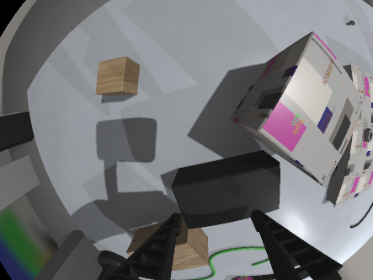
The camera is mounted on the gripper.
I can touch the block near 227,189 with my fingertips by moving 7 millimeters to the right, 17 millimeters up and 9 millimeters forward.
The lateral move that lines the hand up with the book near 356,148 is 180 millimeters to the right.
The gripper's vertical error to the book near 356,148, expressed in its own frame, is 42 millimeters up.
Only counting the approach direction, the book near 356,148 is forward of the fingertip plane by 23 millimeters.
